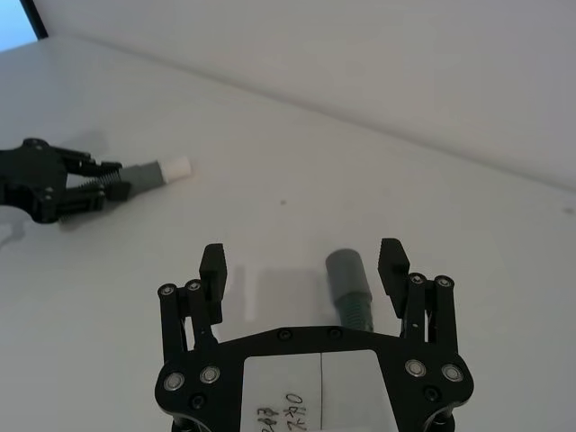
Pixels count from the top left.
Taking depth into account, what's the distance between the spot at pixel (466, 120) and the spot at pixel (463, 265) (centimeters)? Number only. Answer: 17.7
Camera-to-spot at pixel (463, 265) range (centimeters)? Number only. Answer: 32.1
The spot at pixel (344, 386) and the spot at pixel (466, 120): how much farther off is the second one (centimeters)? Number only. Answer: 29.6
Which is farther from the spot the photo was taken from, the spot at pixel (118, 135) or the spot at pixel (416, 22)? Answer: spot at pixel (118, 135)
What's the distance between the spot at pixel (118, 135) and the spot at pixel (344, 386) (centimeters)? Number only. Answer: 43.4
